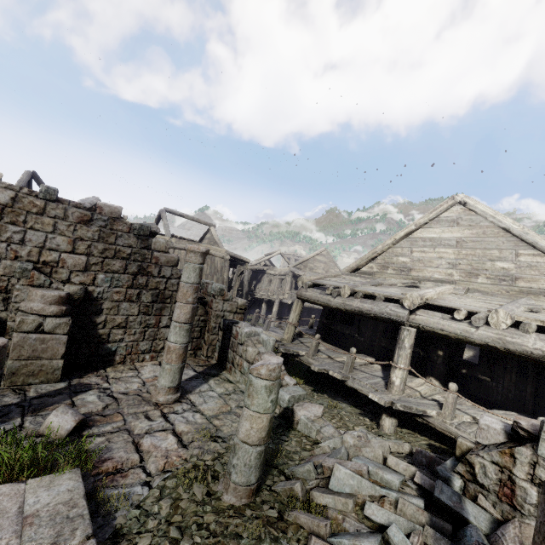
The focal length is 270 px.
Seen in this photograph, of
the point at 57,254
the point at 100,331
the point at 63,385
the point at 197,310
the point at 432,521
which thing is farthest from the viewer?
the point at 197,310

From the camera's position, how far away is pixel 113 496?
3828mm

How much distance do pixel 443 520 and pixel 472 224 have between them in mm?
8112

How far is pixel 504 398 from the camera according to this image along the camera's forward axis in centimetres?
723

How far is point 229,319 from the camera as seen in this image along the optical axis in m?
10.1

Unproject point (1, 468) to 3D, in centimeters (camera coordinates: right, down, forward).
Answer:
(-368, 266, 370)

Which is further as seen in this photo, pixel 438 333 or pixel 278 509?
pixel 438 333

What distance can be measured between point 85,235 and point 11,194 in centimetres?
172

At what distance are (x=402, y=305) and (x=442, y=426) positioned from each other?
2951mm

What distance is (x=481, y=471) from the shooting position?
398cm

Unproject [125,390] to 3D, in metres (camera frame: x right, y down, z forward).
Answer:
(-3.80, 3.05, 7.05)

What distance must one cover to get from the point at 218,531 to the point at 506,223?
390 inches

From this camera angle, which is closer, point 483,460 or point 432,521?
point 432,521

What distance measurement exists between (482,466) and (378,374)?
4.68 m

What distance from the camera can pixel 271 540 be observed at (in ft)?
11.4

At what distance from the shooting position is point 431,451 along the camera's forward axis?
617cm

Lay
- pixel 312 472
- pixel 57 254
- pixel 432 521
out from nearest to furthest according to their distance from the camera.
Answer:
pixel 432 521 < pixel 312 472 < pixel 57 254

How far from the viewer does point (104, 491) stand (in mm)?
3928

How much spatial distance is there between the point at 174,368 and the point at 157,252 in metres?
3.84

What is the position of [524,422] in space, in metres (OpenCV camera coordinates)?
(3.57, 2.12, 3.85)

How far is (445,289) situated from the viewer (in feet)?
26.9

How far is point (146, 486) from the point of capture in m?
4.21

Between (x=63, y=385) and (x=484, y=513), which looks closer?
(x=484, y=513)
